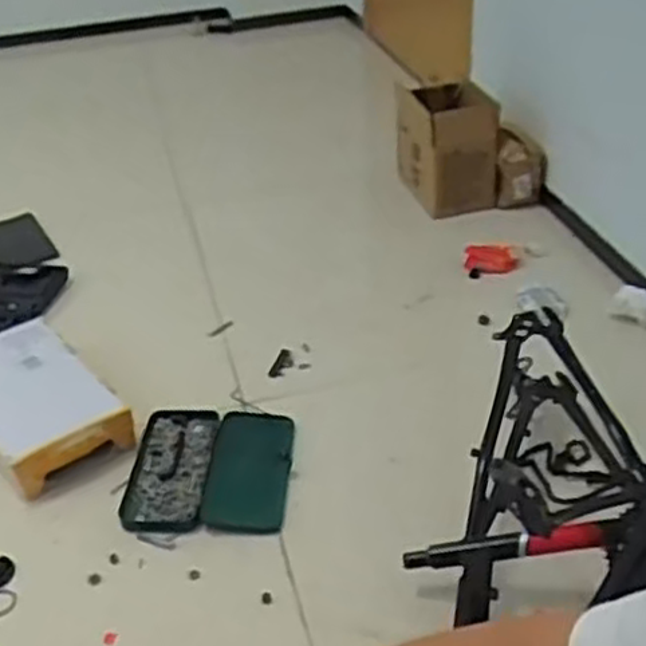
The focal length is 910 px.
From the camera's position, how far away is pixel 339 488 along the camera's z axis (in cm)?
139.7

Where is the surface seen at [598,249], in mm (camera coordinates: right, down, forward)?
(532, -141, 1767)

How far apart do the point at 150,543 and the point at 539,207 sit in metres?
1.14

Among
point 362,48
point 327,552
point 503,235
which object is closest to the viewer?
point 327,552

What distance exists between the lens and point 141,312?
5.809 feet

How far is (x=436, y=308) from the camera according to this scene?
5.656 feet

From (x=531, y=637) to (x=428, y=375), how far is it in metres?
1.18

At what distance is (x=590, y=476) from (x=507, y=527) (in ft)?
0.76

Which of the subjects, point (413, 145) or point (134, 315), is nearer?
point (134, 315)

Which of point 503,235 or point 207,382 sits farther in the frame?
point 503,235

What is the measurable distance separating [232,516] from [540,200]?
3.494 feet

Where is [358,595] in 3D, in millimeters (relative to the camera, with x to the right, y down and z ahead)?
(47, 365, 1237)

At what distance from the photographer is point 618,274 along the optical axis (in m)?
1.72

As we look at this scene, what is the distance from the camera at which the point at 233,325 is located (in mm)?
1731

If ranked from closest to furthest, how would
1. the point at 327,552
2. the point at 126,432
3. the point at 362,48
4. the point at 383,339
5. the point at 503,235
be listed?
1. the point at 327,552
2. the point at 126,432
3. the point at 383,339
4. the point at 503,235
5. the point at 362,48

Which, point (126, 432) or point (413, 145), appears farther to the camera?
point (413, 145)

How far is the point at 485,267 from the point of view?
1.84m

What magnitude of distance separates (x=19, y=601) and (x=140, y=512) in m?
0.20

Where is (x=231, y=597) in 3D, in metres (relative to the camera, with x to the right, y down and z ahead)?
(-0.123, 0.366, 1.231)

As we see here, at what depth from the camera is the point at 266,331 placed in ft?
5.60

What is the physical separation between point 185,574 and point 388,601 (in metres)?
0.28

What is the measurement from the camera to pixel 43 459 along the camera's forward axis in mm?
1366

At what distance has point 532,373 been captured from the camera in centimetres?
151.2
